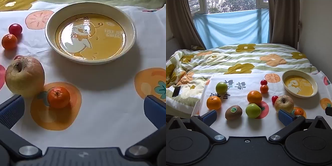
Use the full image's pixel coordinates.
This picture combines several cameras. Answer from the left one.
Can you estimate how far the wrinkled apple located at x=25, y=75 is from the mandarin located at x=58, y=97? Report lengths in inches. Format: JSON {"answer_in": 2.5}
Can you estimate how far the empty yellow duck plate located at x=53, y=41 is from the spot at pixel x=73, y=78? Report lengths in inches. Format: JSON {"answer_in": 3.6}
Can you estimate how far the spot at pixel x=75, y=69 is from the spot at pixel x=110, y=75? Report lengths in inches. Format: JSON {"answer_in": 2.8}
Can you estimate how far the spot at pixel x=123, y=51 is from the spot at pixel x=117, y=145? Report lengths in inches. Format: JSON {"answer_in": 6.9}
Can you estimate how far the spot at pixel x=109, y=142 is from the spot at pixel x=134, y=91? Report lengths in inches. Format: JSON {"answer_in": 4.3}
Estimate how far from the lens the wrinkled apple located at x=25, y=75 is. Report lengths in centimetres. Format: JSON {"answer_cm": 29.1}
